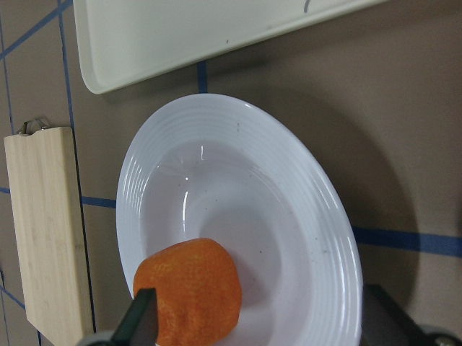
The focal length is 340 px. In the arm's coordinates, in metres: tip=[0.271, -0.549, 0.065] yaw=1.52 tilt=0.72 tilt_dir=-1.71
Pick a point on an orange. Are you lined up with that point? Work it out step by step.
Orange: pixel (193, 277)
Spot straight below the gripper: (304, 268)
Offset right in the picture ~ -0.063 m
Offset up in the picture ~ -0.010 m
Picture right, in the arm's axes = (cos(yaw), sin(yaw)) = (cos(1.52), sin(1.52)) = (0.051, 0.999)
Picture up, in the arm's axes = (-sin(yaw), cos(yaw)) = (-0.999, 0.051)
Move = offset right * picture right + offset up * picture up = -0.063 * (0.051, 0.999) + (-0.010) * (-0.999, 0.051) = (0.007, -0.063) m
Target = tip + move = (0.271, -0.549) + (0.007, -0.063) = (0.278, -0.612) m
Distance to move = sqrt(0.007**2 + (-0.063)**2) = 0.063 m
Lined up (within 0.02 m)? 0.063 >= 0.02, so no
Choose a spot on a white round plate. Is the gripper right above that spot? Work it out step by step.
White round plate: pixel (214, 169)
Spot straight below the gripper: (304, 268)
Offset right in the picture ~ -0.076 m
Offset up in the picture ~ 0.056 m
Picture right, in the arm's axes = (cos(yaw), sin(yaw)) = (cos(1.52), sin(1.52)) = (0.051, 0.999)
Picture up, in the arm's axes = (-sin(yaw), cos(yaw)) = (-0.999, 0.051)
Move = offset right * picture right + offset up * picture up = -0.076 * (0.051, 0.999) + 0.056 * (-0.999, 0.051) = (-0.060, -0.073) m
Target = tip + move = (0.271, -0.549) + (-0.060, -0.073) = (0.211, -0.622) m
Distance to move = sqrt((-0.060)**2 + (-0.073)**2) = 0.094 m
Lined up (within 0.02 m)? 0.094 >= 0.02, so no
